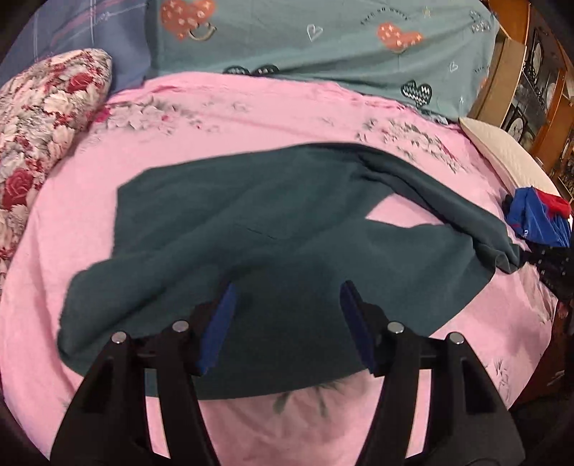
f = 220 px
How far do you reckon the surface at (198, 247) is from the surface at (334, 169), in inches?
8.0 inches
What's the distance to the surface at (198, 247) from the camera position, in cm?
16.2 centimetres
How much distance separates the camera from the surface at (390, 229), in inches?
8.5 inches
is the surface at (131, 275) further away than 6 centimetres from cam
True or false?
true
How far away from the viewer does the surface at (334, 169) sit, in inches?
11.1 inches
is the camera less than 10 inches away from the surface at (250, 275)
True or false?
true
